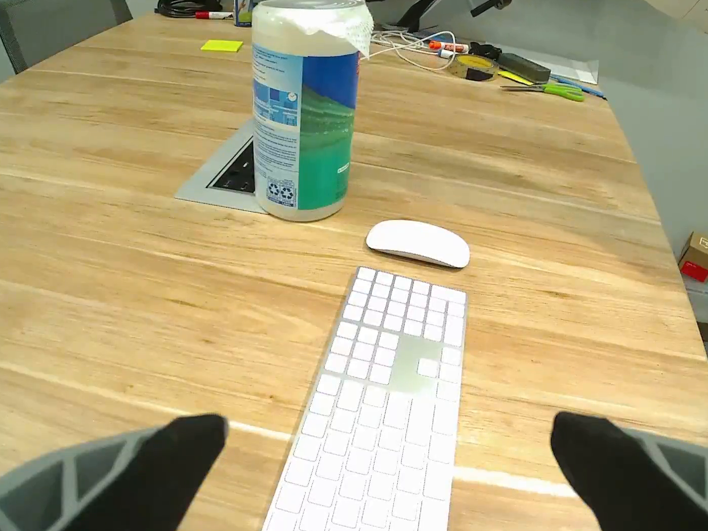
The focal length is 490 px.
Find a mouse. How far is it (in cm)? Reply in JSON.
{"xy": [412, 240], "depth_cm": 53.0}
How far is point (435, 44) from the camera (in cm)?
115.1
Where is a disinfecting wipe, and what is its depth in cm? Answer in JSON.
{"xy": [308, 41], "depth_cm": 42.2}
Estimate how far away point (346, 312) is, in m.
0.44
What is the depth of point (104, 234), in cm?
50.0
